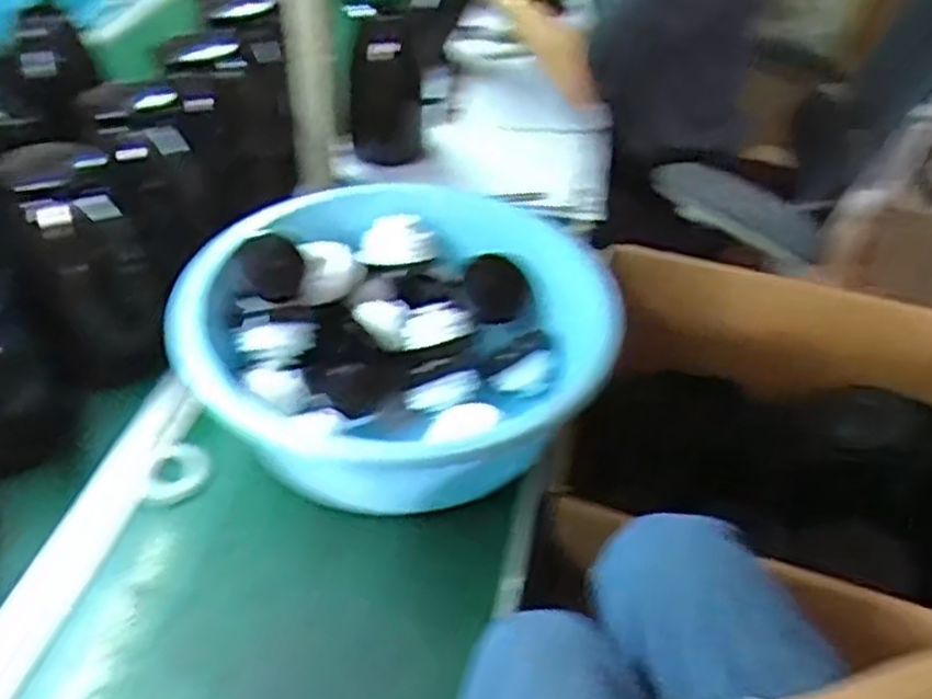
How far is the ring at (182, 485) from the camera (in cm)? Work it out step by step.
Opposite edges: (148, 474), (210, 474)
True span: about 5.5 cm
Span in the image = 210 - 148 = 62 px
Focal length: about 830 px
Distance from the camera = focal length * true span / span in the image = 830 * 5.5 / 62 = 73.6 cm
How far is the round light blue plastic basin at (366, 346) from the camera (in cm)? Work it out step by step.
Opposite edges: (162, 329), (625, 329)
True span: about 42.3 cm
Span in the image = 625 - 162 = 463 px
Distance from the camera = focal length * true span / span in the image = 830 * 42.3 / 463 = 75.8 cm
